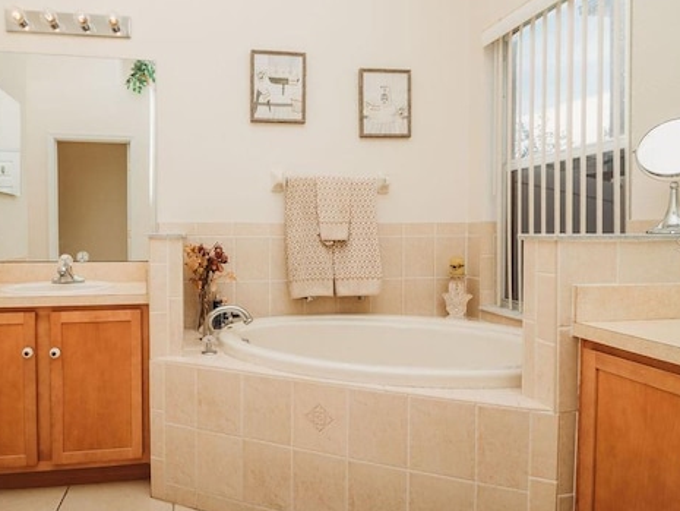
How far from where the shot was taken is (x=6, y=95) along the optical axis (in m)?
2.20

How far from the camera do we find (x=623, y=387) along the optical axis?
1263mm

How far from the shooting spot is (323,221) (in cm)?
242

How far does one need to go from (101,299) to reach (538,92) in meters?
2.17

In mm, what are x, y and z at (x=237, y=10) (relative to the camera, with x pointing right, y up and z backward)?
(-534, 1267, -2415)

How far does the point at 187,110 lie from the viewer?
2.39m

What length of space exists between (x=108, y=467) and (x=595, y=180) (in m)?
2.34

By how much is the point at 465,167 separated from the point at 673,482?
1.92 metres

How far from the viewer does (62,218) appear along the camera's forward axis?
2.28 metres

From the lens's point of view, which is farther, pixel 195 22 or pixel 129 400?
pixel 195 22

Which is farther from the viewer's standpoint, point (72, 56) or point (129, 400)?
point (72, 56)

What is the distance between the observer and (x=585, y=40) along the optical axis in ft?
6.70

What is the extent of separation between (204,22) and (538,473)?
239 cm

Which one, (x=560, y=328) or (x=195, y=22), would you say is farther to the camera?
(x=195, y=22)

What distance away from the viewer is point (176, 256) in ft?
6.01

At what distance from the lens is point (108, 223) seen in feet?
7.64

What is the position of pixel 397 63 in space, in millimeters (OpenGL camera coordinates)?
(306, 1055, -2650)

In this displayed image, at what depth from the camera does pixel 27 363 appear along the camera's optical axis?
1.81m

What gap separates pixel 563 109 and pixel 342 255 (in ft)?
3.92

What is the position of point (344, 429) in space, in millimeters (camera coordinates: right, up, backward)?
(9, -566, -1587)

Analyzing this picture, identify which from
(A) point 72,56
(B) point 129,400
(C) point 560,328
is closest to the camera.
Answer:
(C) point 560,328

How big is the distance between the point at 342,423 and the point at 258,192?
1.34 m

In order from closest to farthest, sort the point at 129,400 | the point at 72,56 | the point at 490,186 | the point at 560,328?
the point at 560,328
the point at 129,400
the point at 72,56
the point at 490,186
